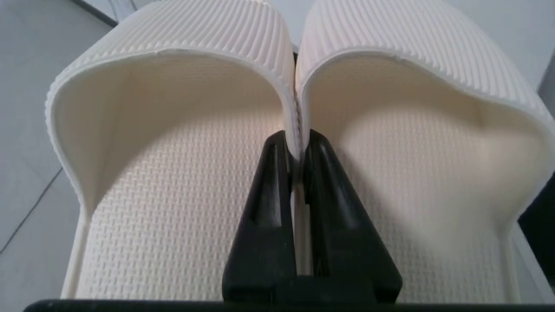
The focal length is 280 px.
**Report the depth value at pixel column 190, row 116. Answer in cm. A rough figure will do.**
23 centimeters

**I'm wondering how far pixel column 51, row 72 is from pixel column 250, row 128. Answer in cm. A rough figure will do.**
149 centimeters

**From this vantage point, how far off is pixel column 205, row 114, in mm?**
226 millimeters

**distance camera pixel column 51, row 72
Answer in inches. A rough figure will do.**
50 inches

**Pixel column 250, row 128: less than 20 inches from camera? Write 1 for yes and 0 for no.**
1

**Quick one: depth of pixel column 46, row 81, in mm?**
1255 millimeters

